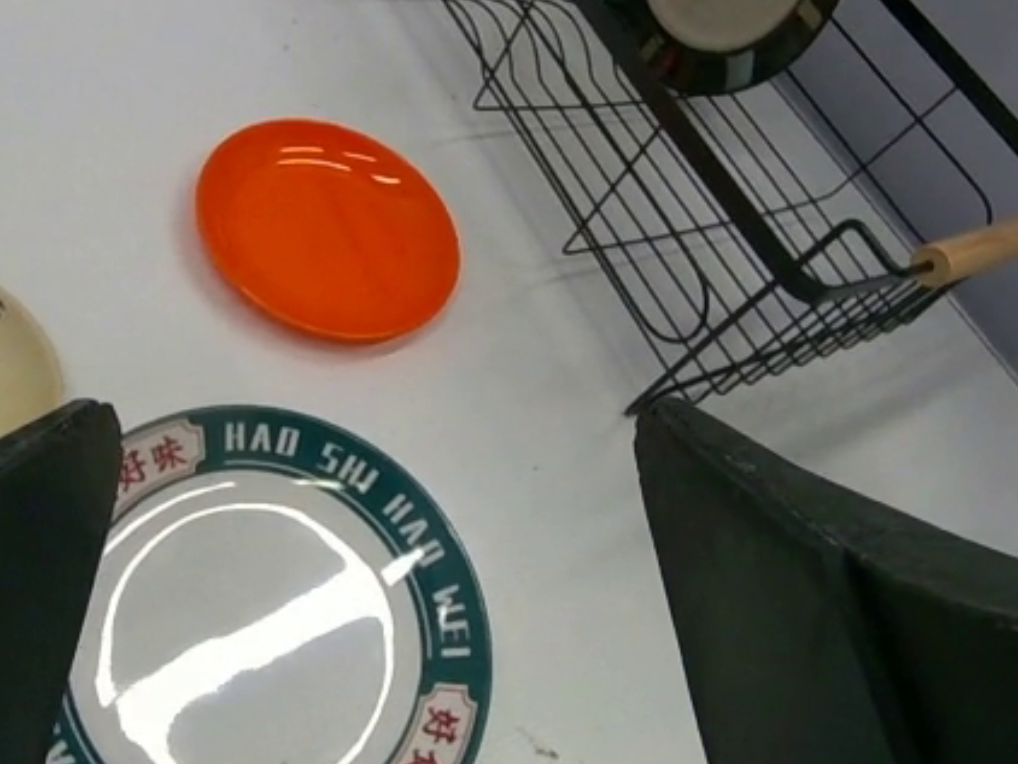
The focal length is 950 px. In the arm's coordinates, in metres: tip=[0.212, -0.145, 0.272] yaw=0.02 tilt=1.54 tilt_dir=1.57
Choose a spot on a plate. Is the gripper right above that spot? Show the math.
Plate: at (276, 714)
Spot straight below the gripper: (131, 760)
Gap right in the image ~ 0.053 m
Gap up in the image ~ 0.021 m
Image right, in the arm's axes = (cos(yaw), sin(yaw)) = (cos(0.02), sin(0.02)) = (1.000, 0.020)
Image up, in the arm's axes = (-sin(yaw), cos(yaw)) = (-0.020, 1.000)
Move = gap right * image right + gap up * image up = 0.053 * (1.000, 0.020) + 0.021 * (-0.020, 1.000) = (0.053, 0.022) m
Target = tip + move = (0.212, -0.145) + (0.053, 0.022) = (0.265, -0.123) m
Length of the move = sqrt(0.053**2 + 0.022**2) = 0.057 m
Lined up (within 0.02 m)? 0.057 >= 0.02, so no
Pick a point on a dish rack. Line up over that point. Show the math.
Dish rack: at (749, 227)
Spot straight below the gripper: (131, 760)
Gap right in the image ~ 0.225 m
Gap up in the image ~ 0.219 m
Image right, in the arm's axes = (cos(yaw), sin(yaw)) = (cos(0.02), sin(0.02)) = (1.000, 0.020)
Image up, in the arm's axes = (-sin(yaw), cos(yaw)) = (-0.020, 1.000)
Move = gap right * image right + gap up * image up = 0.225 * (1.000, 0.020) + 0.219 * (-0.020, 1.000) = (0.221, 0.224) m
Target = tip + move = (0.212, -0.145) + (0.221, 0.224) = (0.433, 0.079) m
Length of the move = sqrt(0.221**2 + 0.224**2) = 0.315 m
Lined up before the move (within 0.02 m)? 0.315 >= 0.02, so no
